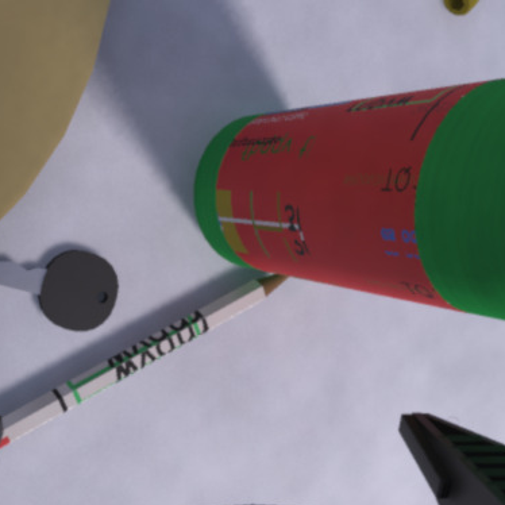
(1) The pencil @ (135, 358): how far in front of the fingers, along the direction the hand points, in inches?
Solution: Approx. 2.9 in
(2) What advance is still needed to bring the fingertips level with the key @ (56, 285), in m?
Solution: Approx. 0.074 m
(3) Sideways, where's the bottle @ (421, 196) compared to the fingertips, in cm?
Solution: Right 4.7 cm
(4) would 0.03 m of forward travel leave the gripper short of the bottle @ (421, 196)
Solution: No
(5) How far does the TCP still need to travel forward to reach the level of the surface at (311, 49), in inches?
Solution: Approx. 5.4 in
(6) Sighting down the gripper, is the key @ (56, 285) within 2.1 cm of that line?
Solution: No
